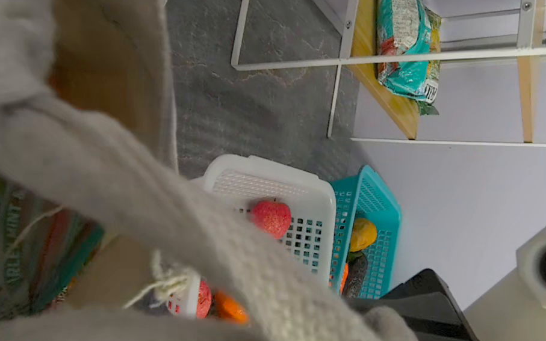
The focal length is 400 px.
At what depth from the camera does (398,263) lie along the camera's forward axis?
0.828 m

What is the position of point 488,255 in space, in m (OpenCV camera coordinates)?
(0.411, 0.152, 0.737)

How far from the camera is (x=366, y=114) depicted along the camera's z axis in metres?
0.890

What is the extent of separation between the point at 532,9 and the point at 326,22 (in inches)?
16.28

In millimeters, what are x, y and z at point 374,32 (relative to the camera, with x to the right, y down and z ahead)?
(124, -155, 492)

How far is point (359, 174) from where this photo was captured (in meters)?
0.633

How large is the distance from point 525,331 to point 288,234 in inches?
15.67

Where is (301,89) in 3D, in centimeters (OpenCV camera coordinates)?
(5.0, -12.1, 67.1)

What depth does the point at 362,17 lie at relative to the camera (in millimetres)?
459

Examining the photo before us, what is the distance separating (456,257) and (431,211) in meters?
0.098

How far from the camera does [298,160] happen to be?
67.4cm

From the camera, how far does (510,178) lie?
2.419 ft

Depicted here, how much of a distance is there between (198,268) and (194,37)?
435 mm

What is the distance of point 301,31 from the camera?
26.04 inches

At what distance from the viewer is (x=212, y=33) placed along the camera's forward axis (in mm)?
500

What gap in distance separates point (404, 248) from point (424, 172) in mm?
154

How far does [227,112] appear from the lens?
52.7 cm
